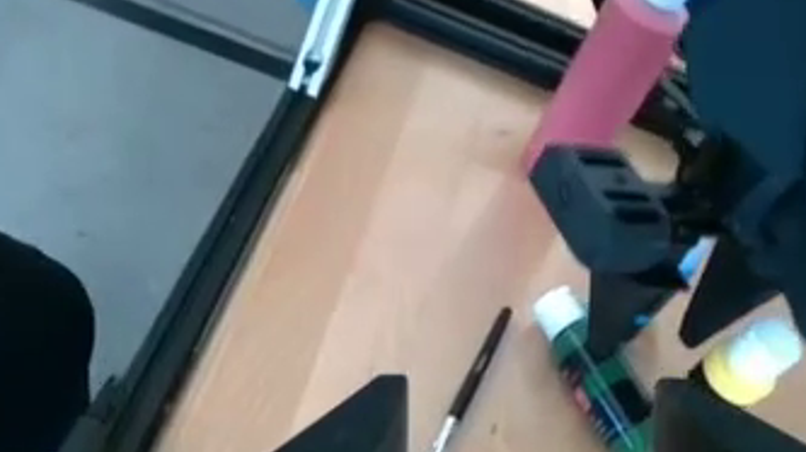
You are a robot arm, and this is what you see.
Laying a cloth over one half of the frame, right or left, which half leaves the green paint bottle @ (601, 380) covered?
right
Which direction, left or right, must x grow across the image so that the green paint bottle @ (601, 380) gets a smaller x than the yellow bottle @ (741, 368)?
right
